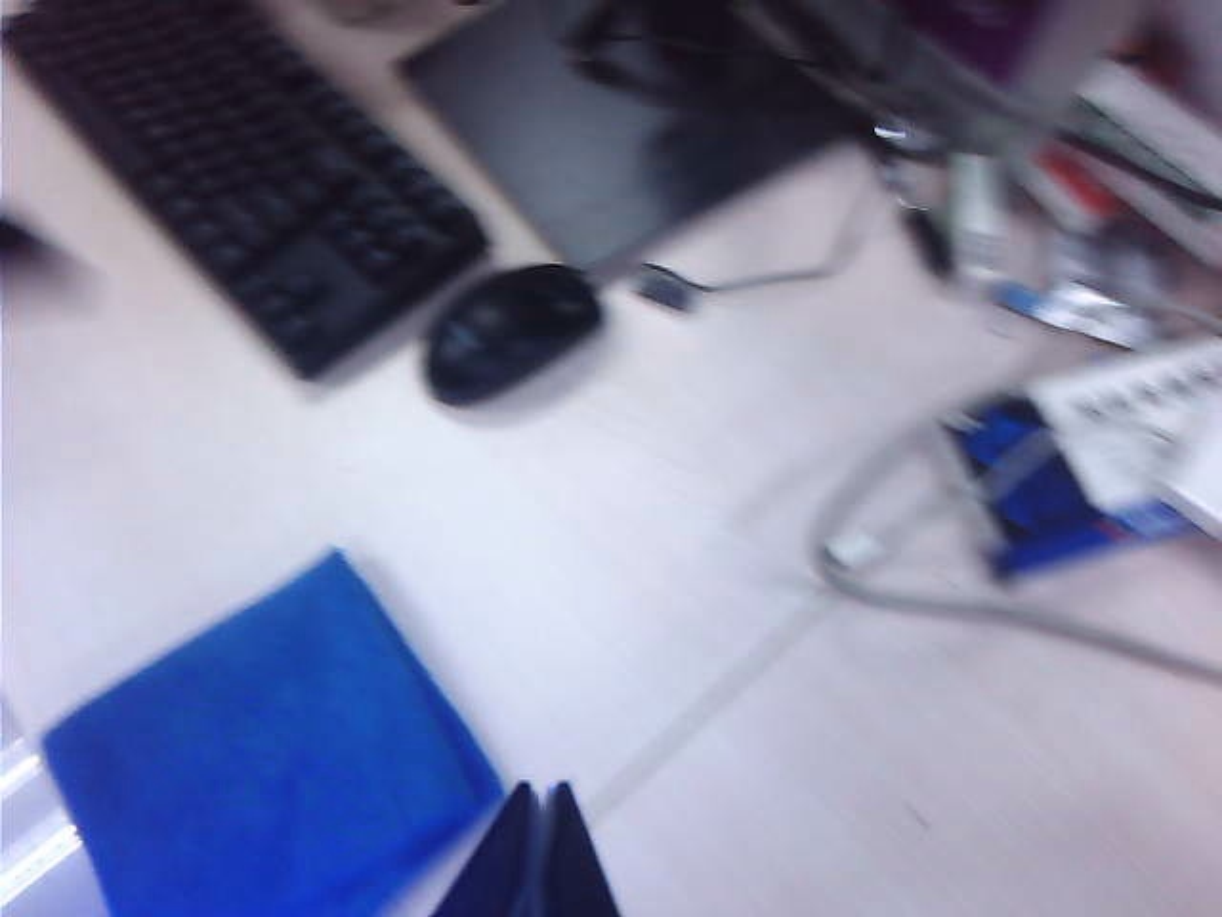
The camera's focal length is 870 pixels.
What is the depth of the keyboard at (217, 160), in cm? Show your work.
True size: about 13.2 cm
Endpoints: (156, 218), (314, 71)
Apparent size = sqrt((314 - 156)^2 + (218 - 71)^2) = 216 px
Depth = focal length * true size / apparent size = 870 * 13.2 / 216 = 53.2 cm
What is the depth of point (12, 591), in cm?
44.8
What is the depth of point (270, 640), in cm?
41.9
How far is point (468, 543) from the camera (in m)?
0.459
